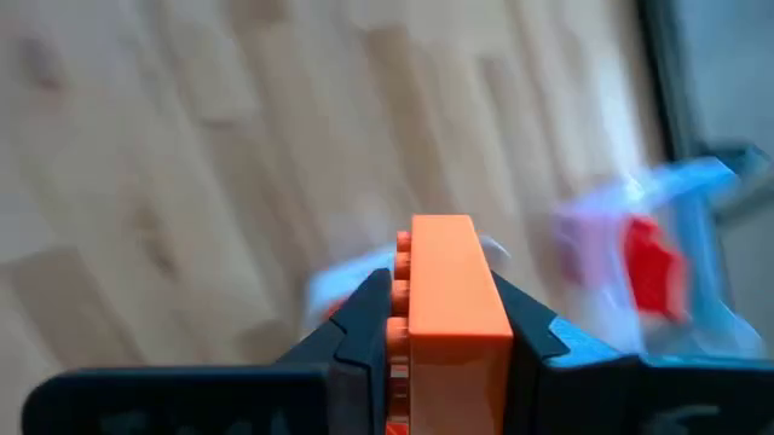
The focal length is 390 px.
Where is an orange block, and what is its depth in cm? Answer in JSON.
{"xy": [461, 336], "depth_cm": 7.0}
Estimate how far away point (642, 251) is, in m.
0.36
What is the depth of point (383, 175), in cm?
30.7
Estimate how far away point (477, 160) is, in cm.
33.3
